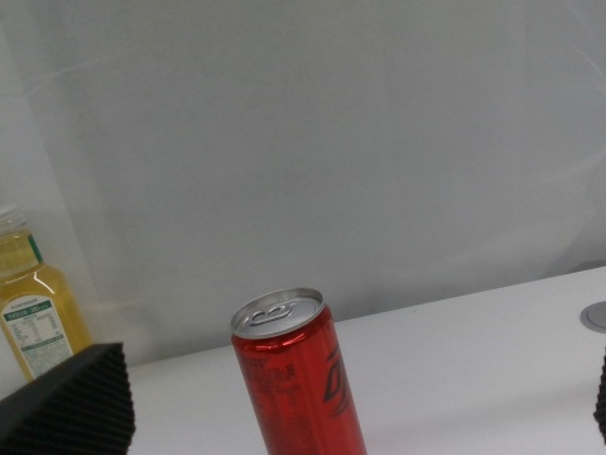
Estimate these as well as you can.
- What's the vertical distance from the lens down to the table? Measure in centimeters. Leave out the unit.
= 27.5
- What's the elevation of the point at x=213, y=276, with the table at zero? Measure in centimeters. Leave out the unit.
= 7.7
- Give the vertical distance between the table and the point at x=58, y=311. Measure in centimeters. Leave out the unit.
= 10.0
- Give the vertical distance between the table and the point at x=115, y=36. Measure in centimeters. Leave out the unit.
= 33.2
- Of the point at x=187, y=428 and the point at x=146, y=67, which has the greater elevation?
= point at x=146, y=67
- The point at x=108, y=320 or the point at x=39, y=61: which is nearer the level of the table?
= point at x=108, y=320
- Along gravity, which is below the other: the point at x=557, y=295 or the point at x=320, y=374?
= point at x=557, y=295
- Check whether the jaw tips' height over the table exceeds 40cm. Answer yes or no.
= no
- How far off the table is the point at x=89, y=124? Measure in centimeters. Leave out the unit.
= 25.9
